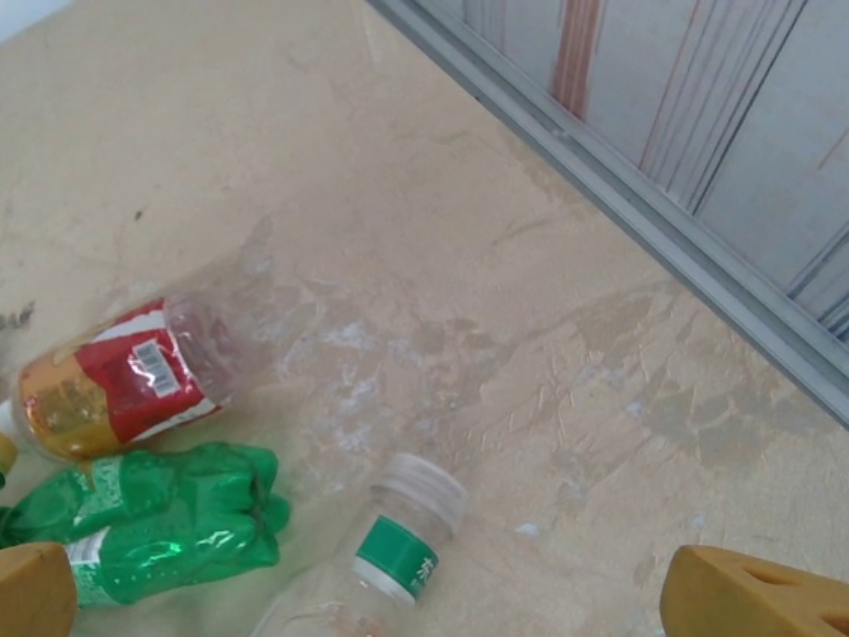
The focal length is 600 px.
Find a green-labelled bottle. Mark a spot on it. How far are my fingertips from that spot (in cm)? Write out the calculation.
Where the fingertips would meet: pixel (367, 573), depth ≈ 9.4 cm
Green-labelled bottle: pixel (147, 524), depth ≈ 24.8 cm
Ahead = object depth - fingertip depth = 24.8 - 9.4 = 15.4 cm
Right of the fingertips ≈ -9.1 cm
Down from the fingertips ≈ 3.5 cm
Straight-line distance = √(ahead² + right² + down²) = √(15.4² + (-9.1)² + 3.5²) = 18.2 cm
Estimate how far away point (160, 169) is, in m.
0.39
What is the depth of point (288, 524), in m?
0.28
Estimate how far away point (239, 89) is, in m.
0.41
